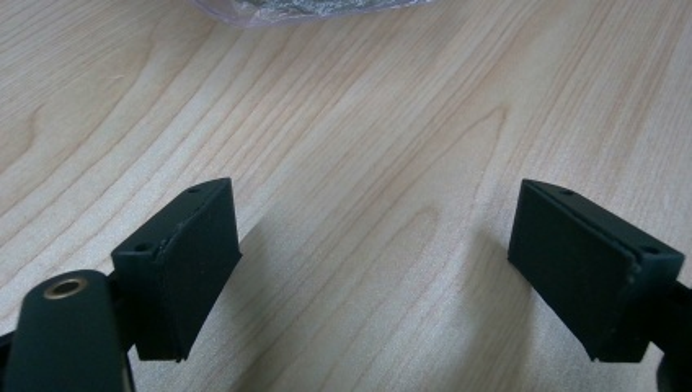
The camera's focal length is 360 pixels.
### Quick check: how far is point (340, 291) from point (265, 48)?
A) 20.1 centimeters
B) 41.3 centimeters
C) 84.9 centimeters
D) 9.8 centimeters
D) 9.8 centimeters

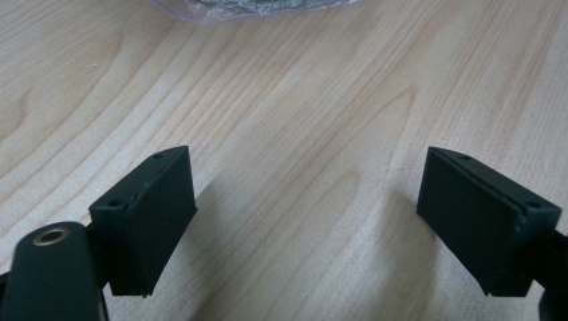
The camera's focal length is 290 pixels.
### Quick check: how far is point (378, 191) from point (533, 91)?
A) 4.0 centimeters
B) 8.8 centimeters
B) 8.8 centimeters

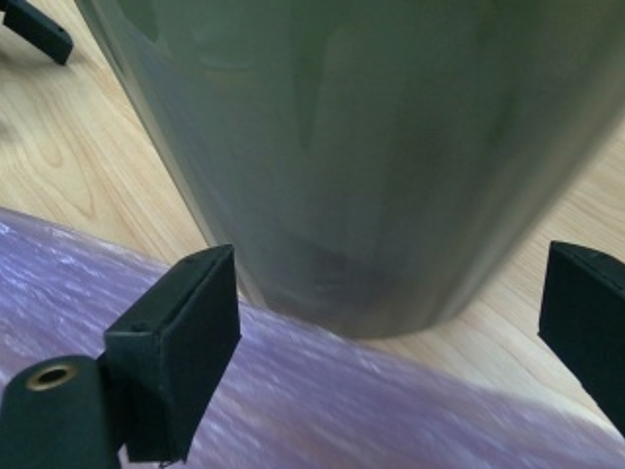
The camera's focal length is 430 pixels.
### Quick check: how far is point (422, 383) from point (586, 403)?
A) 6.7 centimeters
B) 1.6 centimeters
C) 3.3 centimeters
A) 6.7 centimeters

